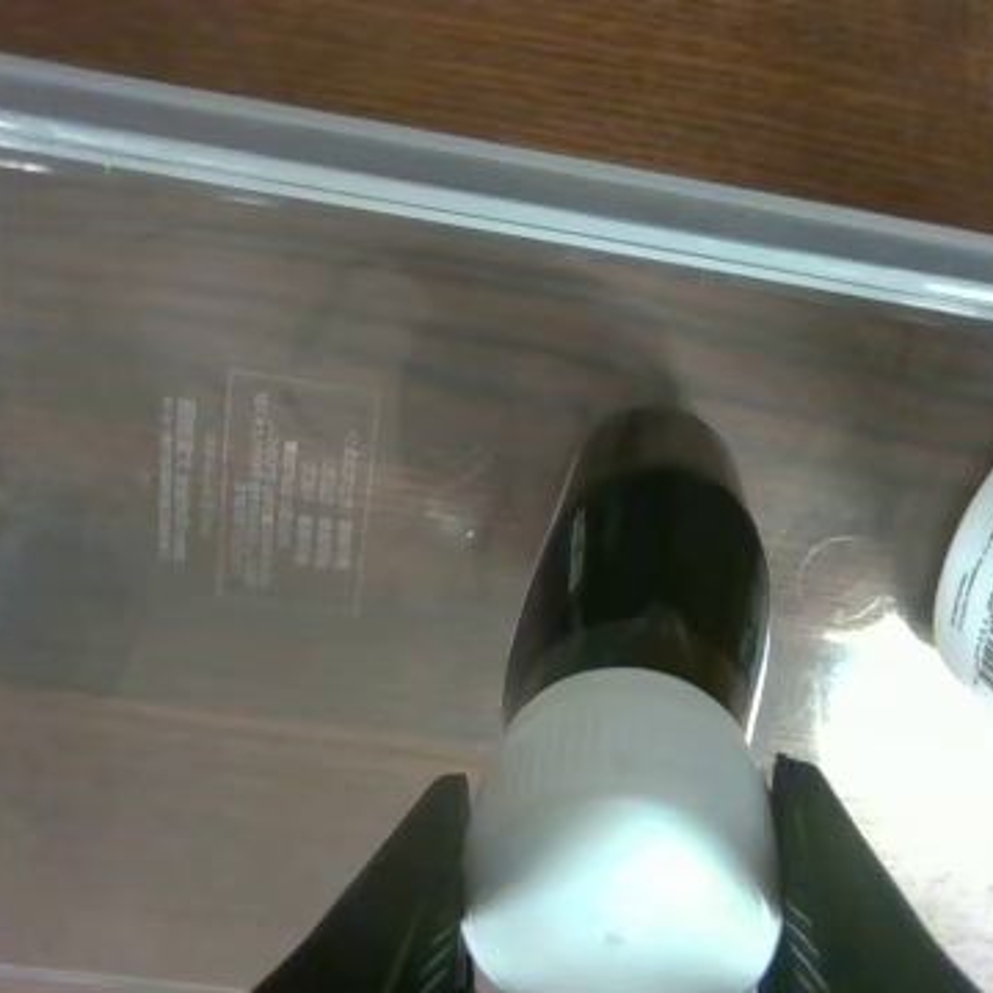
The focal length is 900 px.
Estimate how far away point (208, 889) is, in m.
0.215
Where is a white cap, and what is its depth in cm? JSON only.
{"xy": [622, 853], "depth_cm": 7.5}
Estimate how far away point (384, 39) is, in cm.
16.2
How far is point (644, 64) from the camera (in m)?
0.164
